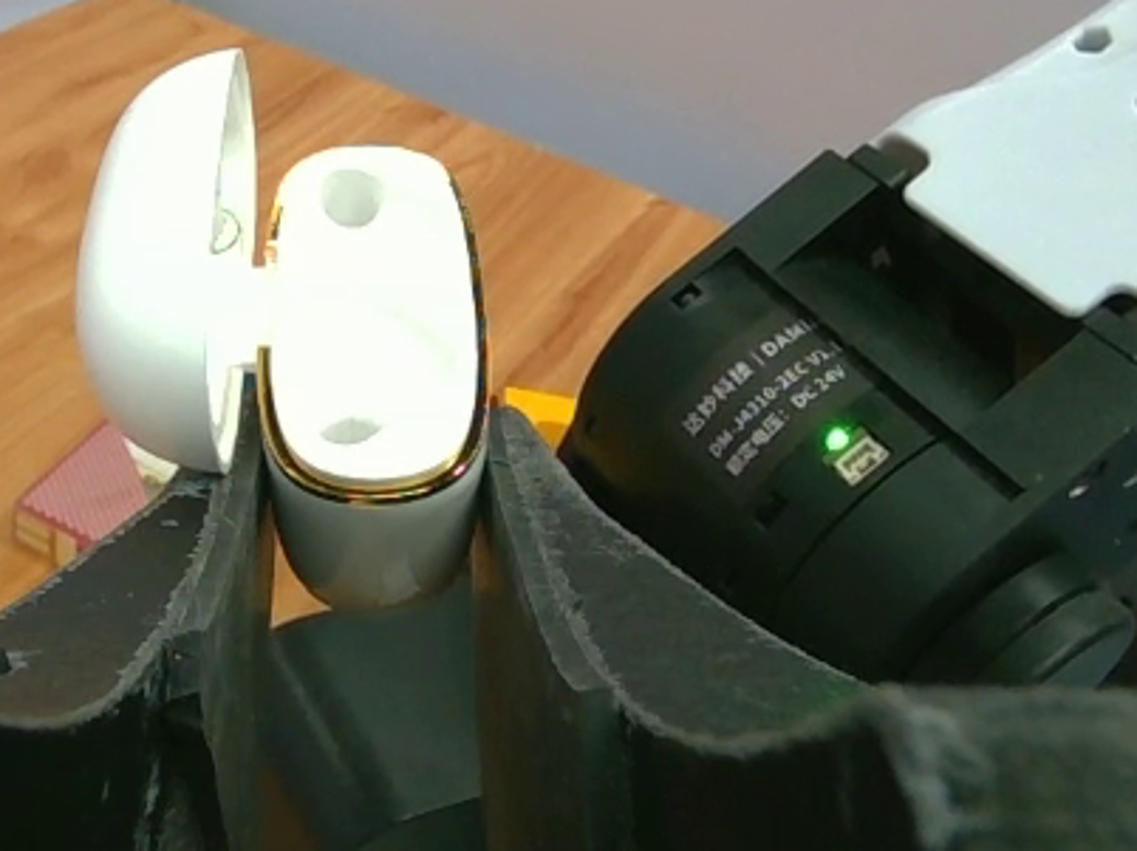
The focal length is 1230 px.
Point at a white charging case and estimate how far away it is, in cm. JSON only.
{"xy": [349, 318], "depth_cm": 12.3}
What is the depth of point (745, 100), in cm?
81.4
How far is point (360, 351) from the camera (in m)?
0.120
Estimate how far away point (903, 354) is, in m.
0.181
